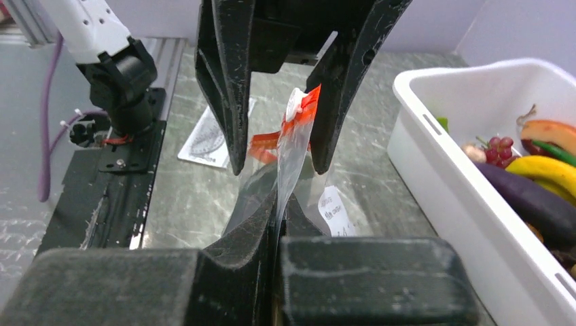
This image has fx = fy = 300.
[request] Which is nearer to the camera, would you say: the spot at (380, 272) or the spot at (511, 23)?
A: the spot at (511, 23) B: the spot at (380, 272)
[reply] B
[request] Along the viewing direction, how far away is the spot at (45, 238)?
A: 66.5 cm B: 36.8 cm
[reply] B
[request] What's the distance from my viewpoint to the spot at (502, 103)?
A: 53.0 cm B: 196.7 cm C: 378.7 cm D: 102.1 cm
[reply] A
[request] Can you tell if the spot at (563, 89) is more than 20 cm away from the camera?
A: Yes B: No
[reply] A
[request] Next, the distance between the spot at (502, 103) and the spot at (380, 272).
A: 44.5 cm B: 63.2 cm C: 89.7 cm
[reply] B
